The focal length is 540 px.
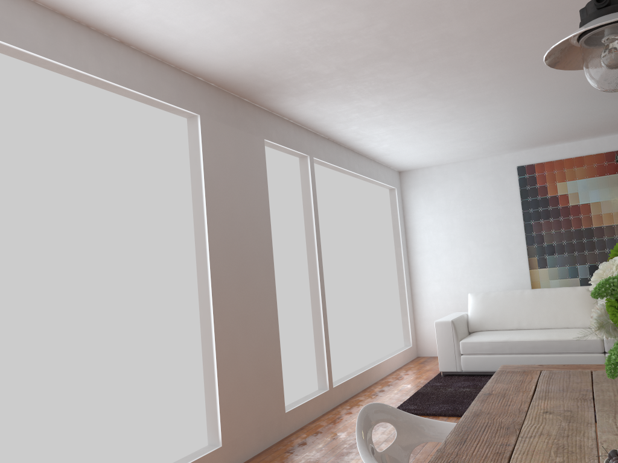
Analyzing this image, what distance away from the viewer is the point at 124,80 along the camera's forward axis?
9.50ft

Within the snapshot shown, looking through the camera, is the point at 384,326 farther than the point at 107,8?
Yes

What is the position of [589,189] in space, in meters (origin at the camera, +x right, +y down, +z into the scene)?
(3.29, -0.49, 6.28)

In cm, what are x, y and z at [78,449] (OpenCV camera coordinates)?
(-286, 271, 664)

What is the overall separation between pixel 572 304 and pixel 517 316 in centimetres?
56

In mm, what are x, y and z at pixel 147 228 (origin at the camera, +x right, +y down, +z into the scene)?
(-2466, -41, 8175)

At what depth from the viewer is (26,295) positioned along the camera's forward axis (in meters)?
6.98

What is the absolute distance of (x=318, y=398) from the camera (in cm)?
448

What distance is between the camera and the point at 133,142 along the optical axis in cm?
799

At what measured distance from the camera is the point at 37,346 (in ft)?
22.6

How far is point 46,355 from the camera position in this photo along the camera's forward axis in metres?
6.93

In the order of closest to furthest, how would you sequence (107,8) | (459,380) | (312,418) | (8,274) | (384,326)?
(107,8) → (312,418) → (459,380) → (8,274) → (384,326)

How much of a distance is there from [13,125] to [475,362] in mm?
6328

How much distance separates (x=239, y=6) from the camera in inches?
104

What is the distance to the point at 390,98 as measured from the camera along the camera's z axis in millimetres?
4226

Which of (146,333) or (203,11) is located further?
(146,333)

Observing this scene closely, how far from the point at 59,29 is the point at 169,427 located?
240 inches

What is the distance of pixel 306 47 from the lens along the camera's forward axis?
3.18m

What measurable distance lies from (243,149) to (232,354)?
1454 mm

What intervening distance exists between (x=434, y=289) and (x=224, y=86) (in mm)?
4427

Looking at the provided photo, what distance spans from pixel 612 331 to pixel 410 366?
5.40m

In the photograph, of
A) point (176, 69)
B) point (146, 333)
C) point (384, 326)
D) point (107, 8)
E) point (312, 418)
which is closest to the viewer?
point (107, 8)

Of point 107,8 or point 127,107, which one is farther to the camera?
point 127,107
